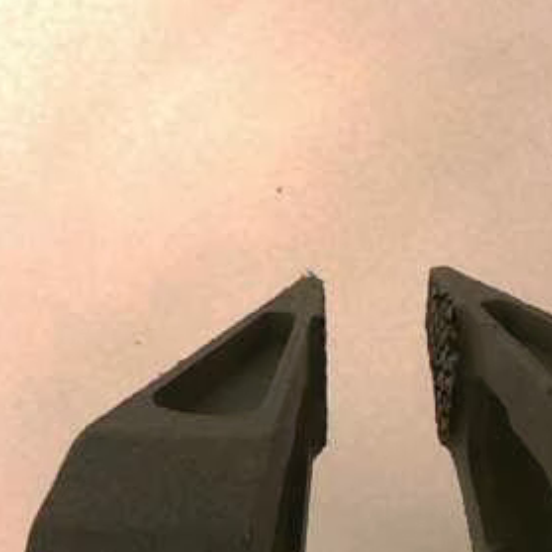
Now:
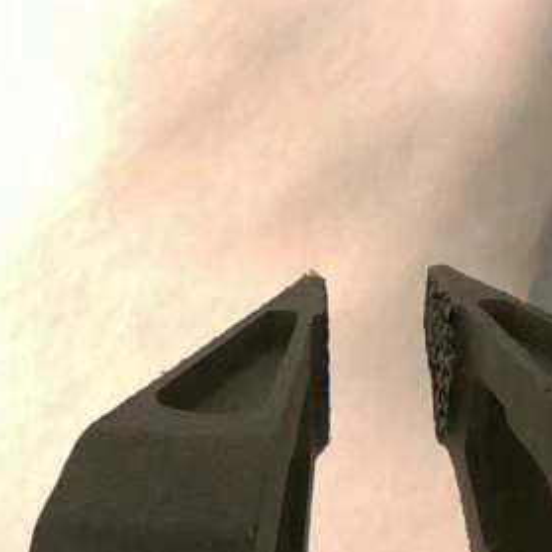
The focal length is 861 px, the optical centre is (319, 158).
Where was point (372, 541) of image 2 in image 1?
out of view
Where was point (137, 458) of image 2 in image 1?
on the gripper
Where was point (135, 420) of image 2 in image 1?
on the gripper
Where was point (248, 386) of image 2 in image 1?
on the gripper
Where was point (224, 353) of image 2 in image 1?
on the gripper
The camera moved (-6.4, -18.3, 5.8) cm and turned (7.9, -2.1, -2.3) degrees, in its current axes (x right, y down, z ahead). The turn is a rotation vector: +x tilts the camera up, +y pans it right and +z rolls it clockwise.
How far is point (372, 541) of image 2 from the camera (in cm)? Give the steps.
Same point in image 1: out of view, so can't triangulate
Estimated depth ≈ 23.8 cm
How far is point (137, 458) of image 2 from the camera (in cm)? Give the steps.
Same point in image 1: it moves with the camera, so can't triangulate
Estimated depth ≈ 7.8 cm
